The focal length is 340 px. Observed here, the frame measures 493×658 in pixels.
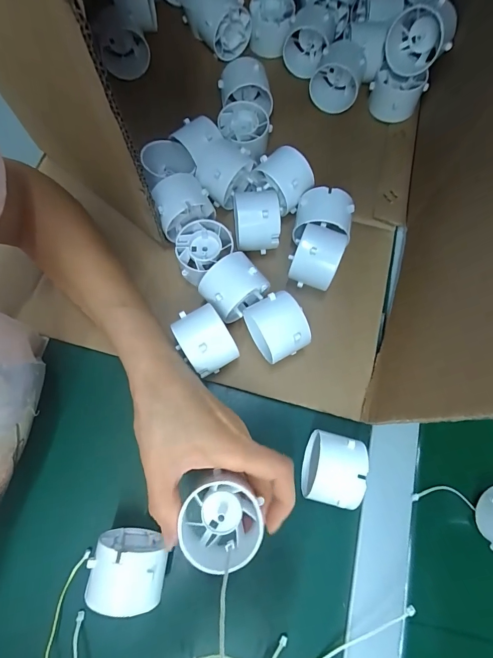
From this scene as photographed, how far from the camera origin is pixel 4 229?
10.49 inches

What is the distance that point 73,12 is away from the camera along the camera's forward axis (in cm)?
13.7

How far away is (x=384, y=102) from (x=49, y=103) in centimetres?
30.3

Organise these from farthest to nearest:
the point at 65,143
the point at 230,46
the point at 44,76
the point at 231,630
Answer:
the point at 230,46, the point at 65,143, the point at 231,630, the point at 44,76

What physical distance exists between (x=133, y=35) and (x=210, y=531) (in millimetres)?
460

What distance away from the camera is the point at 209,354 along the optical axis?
0.243 metres

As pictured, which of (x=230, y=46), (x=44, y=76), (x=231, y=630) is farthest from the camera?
(x=230, y=46)

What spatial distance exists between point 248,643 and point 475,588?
197 millimetres

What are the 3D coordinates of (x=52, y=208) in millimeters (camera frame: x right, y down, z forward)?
(-152, -95, 265)

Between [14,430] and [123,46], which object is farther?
[123,46]

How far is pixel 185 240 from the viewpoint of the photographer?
0.285m

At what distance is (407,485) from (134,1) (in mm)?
590

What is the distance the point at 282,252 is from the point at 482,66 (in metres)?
0.247

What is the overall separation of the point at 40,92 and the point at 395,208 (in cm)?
30.4

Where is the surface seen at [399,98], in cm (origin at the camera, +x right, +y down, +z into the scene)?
(15.1, -22.7, 33.3)

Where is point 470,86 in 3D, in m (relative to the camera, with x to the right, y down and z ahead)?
(0.214, -0.232, 0.323)

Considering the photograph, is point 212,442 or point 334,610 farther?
point 334,610

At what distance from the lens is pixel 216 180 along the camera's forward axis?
28.9 centimetres

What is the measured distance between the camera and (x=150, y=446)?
8.16 inches

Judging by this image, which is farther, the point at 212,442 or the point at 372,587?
the point at 372,587

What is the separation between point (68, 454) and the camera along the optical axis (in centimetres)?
28.2

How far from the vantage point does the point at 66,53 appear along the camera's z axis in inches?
6.48

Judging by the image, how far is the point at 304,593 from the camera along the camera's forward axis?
264 millimetres
